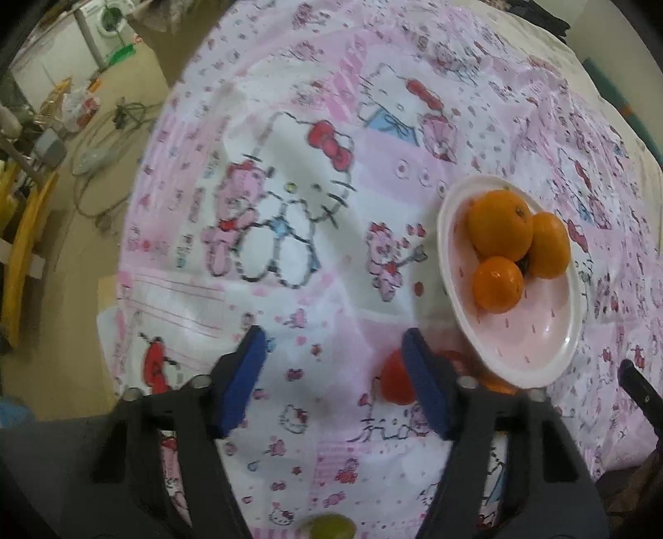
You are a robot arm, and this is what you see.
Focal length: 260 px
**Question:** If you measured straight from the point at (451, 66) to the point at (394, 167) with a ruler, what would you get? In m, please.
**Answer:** Best guess: 0.263 metres.

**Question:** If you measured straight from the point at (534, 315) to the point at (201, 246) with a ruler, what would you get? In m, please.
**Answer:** Best guess: 0.290 metres.

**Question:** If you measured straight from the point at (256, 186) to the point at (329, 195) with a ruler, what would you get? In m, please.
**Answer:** Best guess: 0.050 metres.

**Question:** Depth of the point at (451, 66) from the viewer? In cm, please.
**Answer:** The point at (451, 66) sits about 26.2 centimetres away.

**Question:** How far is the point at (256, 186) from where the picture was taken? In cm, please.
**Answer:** Approximately 16.3 centimetres.

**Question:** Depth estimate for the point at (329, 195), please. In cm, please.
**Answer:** Roughly 16.9 centimetres from the viewpoint.

